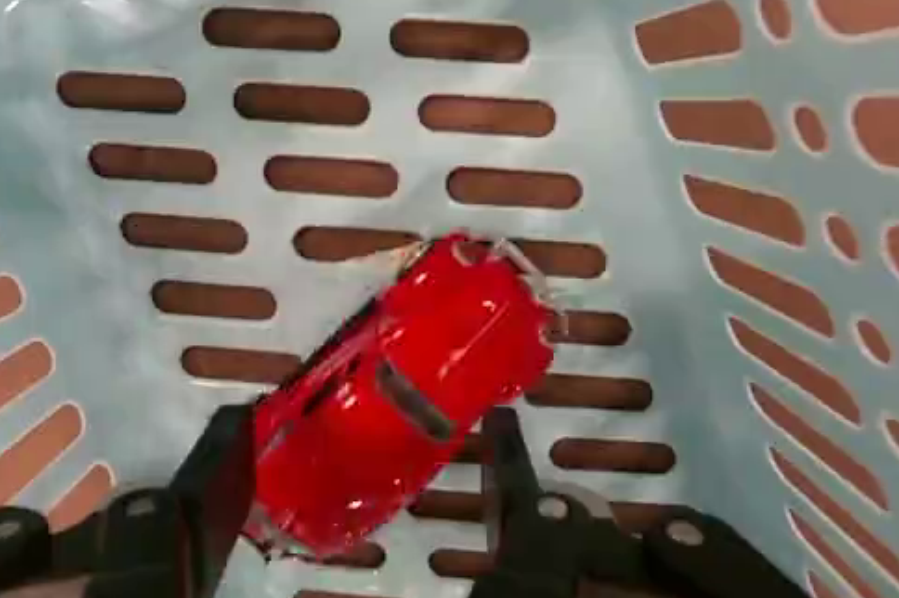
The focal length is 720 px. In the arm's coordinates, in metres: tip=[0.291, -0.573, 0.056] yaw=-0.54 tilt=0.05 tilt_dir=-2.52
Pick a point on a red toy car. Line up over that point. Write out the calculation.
Red toy car: at (405, 385)
Going straight down, the gripper lands at: (376, 407)
Gap right in the picture ≈ 0.007 m
Gap up in the picture ≈ 0.004 m
Picture right, in the arm's axes = (cos(yaw), sin(yaw)) = (cos(-0.54), sin(-0.54)) = (0.858, -0.514)
Picture up, in the arm's axes = (-sin(yaw), cos(yaw)) = (0.514, 0.858)
Move = gap right × picture right + gap up × picture up = 0.007 × (0.858, -0.514) + 0.004 × (0.514, 0.858) = (0.008, 0.000) m
New position = tip + move = (0.291, -0.573) + (0.008, 0.000) = (0.299, -0.573) m
Length of the move = √(0.008² + 0.000²) = 0.008 m
Lined up already (within 0.02 m)? 0.008 < 0.02, so yes
